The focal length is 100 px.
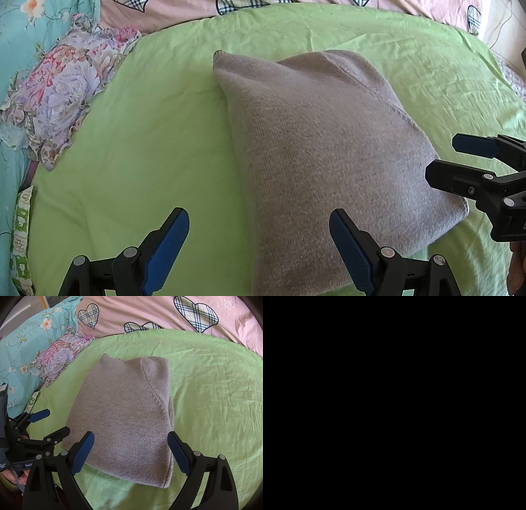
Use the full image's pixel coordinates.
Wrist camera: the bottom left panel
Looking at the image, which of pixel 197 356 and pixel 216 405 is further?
pixel 197 356

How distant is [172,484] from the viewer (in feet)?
0.376

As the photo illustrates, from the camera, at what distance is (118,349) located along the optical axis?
398mm

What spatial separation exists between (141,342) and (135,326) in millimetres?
148

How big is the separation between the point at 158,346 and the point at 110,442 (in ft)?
1.181

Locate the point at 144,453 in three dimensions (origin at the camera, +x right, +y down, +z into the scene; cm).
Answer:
(2.3, 7.8, 14.5)

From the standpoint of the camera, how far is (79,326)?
0.508 meters

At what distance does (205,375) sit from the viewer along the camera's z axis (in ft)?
0.733

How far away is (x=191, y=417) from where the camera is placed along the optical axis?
182 mm

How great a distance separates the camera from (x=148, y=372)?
221 millimetres

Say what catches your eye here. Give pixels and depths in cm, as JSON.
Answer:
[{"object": "green sheet", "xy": [213, 394], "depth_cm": 18.3}]

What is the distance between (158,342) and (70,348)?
0.542 metres

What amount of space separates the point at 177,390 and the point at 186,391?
0.023 m

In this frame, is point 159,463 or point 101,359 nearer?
point 159,463

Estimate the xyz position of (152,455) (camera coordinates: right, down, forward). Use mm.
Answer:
(35, 80, 141)

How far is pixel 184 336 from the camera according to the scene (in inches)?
12.39

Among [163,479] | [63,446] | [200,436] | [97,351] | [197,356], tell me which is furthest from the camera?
[97,351]

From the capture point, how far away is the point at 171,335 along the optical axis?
0.338 metres
